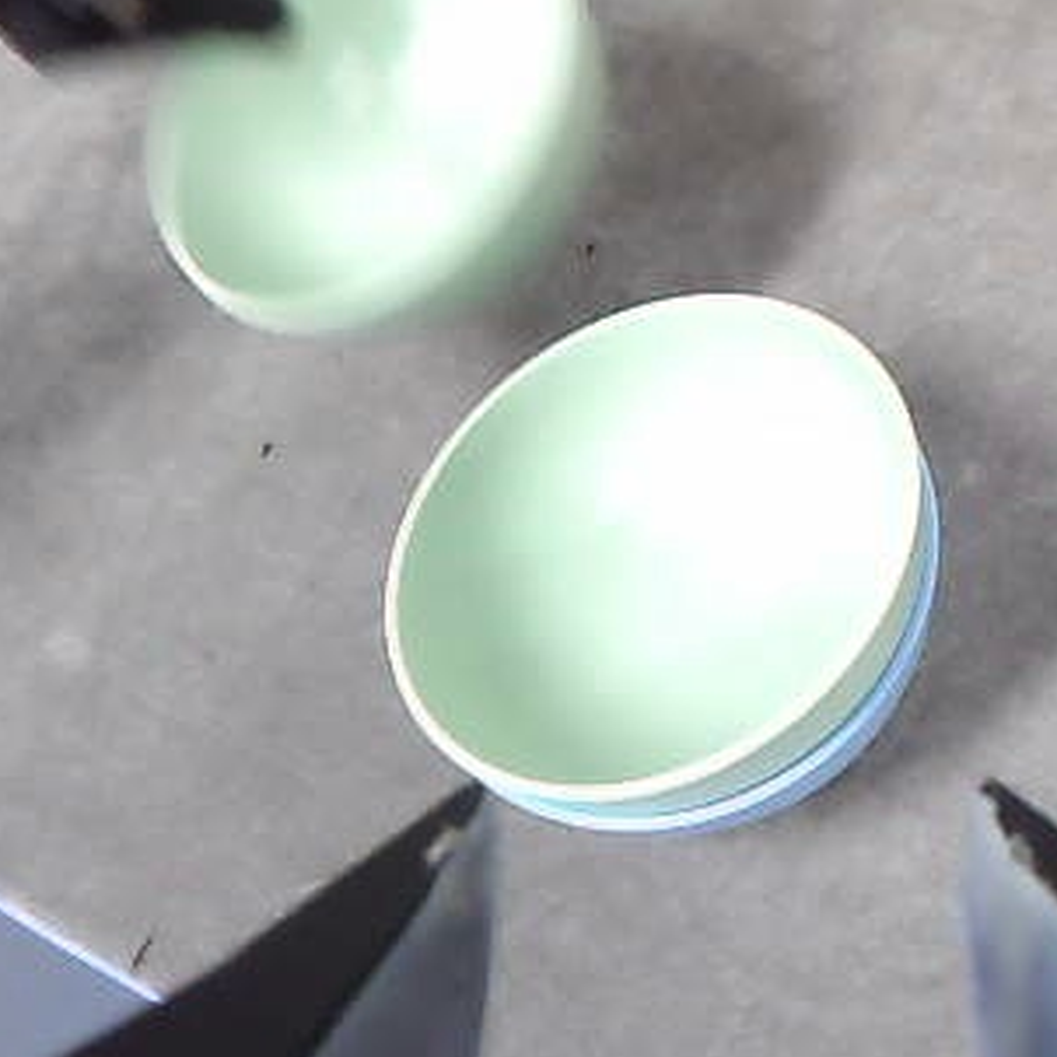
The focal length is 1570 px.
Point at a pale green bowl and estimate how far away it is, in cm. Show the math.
Location: (351, 173)
Edge pixels: (292, 28), (547, 243)
Size in pixels = √((547 − 292)² + (243 − 28)²) = 334 px
Real size ≈ 10.6 cm
Depth = focal length × real size / size in pixels = 1570 × 10.6 / 334 = 49.8 cm
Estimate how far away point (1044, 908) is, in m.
0.107
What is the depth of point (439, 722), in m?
0.368
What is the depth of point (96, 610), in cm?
49.6
